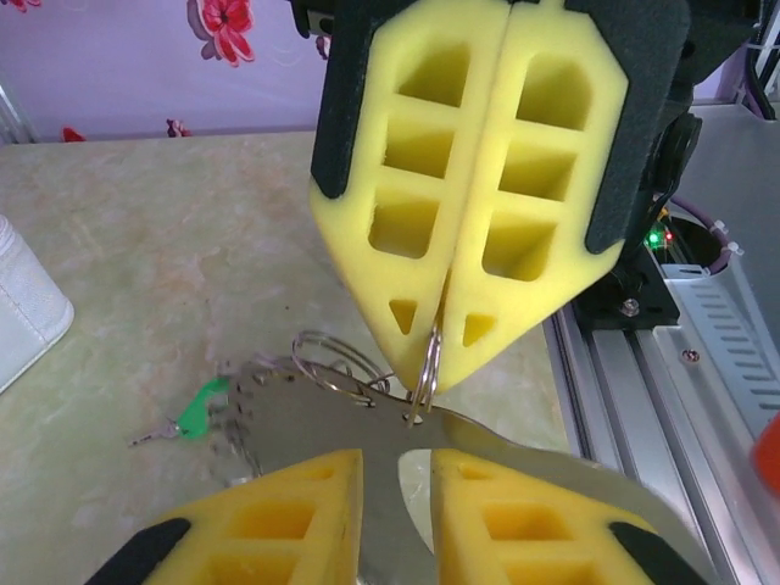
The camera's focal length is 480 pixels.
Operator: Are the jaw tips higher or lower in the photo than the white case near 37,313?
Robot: lower
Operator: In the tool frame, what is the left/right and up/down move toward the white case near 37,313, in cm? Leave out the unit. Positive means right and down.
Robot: (-27.0, 11.5)
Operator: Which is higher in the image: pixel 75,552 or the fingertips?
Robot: the fingertips
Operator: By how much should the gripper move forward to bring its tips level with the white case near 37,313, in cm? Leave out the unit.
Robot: 22.8
